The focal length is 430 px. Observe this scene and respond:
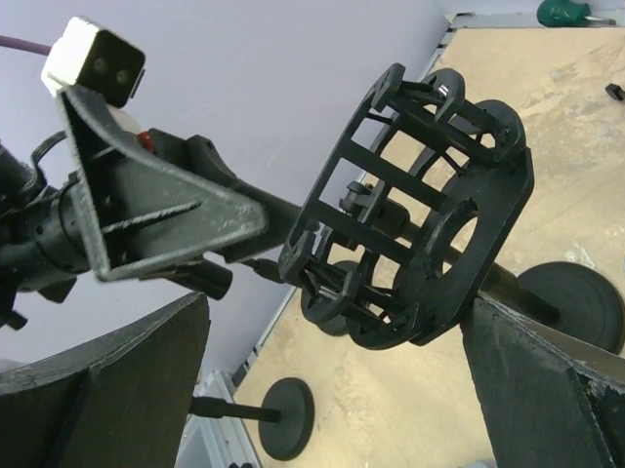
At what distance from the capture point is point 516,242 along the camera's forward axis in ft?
1.436

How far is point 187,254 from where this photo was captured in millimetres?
210

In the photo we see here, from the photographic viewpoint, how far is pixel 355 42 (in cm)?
65.3

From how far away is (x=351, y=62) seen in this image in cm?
66.3

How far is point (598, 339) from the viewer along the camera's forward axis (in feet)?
1.105

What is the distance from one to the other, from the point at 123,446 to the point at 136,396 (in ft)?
0.033

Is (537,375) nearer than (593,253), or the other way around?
(537,375)

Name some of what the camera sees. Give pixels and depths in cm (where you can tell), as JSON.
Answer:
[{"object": "black cage-like mount", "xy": [411, 214]}, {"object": "stand", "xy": [587, 296], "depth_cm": 35.7}, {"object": "table", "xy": [538, 117], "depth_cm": 47.4}]

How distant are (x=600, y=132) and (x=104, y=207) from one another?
17.72 inches

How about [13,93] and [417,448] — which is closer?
[417,448]

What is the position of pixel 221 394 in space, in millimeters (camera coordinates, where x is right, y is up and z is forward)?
(-160, -283, 750)

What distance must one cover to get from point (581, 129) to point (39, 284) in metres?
0.505

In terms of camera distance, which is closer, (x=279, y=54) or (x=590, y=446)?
(x=590, y=446)

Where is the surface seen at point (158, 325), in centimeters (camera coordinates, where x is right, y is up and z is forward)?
(-3.8, -2.3, 10.7)

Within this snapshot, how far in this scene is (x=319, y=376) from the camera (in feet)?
1.924

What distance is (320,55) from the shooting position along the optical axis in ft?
2.097

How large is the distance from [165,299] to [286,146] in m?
0.309

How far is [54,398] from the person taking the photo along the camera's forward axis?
2.78 inches
